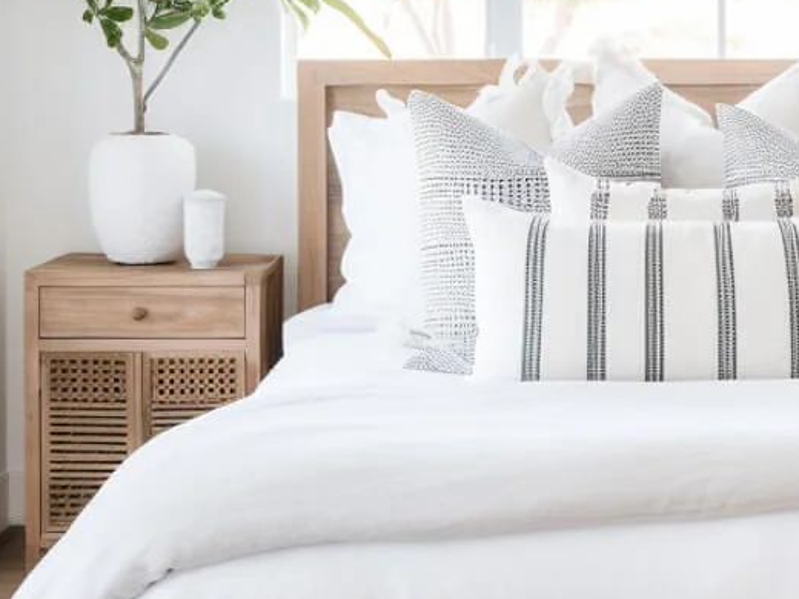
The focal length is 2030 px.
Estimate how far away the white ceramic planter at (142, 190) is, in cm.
436.3
